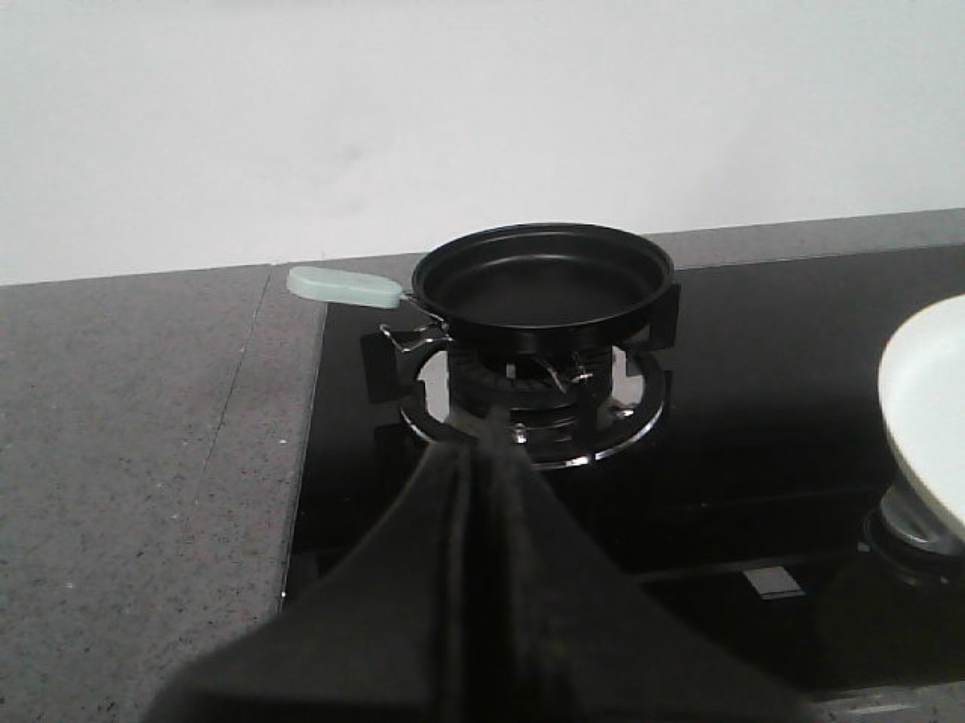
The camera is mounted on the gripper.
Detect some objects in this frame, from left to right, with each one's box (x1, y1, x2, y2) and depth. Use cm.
- black gas stove: [285, 247, 965, 697], 43.5 cm
- black frying pan: [288, 223, 672, 354], 51.8 cm
- white plate: [878, 295, 965, 539], 33.6 cm

